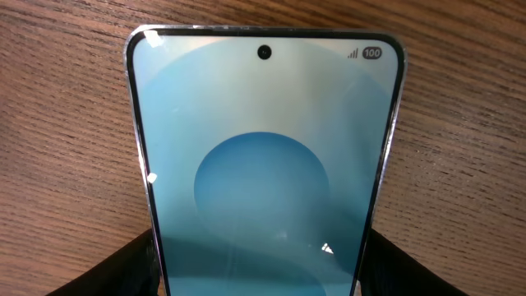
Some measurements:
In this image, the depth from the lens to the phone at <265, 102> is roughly 0.067 m.
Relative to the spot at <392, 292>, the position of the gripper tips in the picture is higher.
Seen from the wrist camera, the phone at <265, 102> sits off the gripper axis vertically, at 0.053 m up.
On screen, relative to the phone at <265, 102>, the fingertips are lower.
